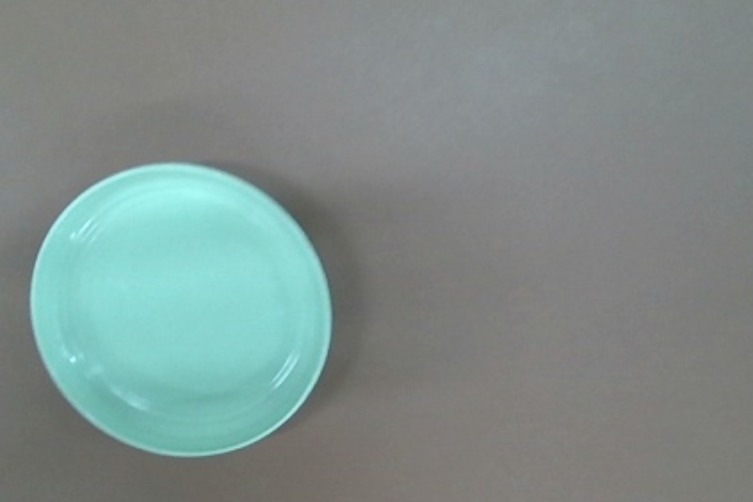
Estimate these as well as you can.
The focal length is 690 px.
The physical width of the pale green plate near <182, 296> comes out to 19.8cm.
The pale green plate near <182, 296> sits 47.3cm from the camera.
